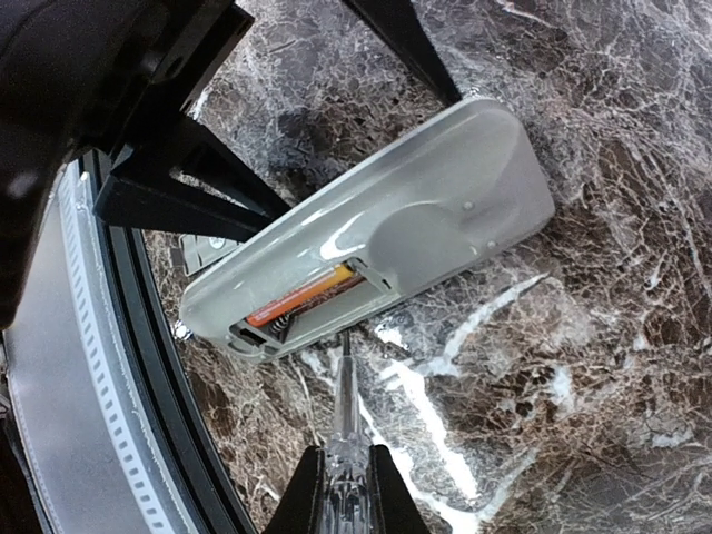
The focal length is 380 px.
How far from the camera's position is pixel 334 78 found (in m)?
0.16

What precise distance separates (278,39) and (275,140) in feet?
0.20

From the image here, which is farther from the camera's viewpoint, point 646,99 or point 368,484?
point 646,99

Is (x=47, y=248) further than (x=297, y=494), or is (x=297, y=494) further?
(x=47, y=248)

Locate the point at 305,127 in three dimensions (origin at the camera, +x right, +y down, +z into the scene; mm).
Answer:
(-18, -64, 165)

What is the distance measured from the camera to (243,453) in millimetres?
175

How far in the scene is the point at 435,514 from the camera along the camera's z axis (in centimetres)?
12.6

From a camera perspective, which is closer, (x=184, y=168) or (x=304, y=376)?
(x=184, y=168)

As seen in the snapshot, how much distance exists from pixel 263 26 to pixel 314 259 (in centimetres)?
16.1

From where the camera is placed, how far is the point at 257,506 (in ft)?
0.56

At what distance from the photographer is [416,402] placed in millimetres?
134

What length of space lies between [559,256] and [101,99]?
150 millimetres

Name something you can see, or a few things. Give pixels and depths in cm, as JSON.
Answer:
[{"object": "thin screwdriver", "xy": [345, 389], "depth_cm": 11.1}, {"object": "remote", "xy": [423, 211], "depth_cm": 9.5}]

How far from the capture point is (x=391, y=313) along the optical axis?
0.14m

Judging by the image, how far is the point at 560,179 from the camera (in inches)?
4.44

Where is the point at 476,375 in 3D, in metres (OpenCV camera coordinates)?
(0.046, 0.037, 0.124)

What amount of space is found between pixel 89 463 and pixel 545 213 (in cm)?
39.4

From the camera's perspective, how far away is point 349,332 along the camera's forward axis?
14.9 centimetres
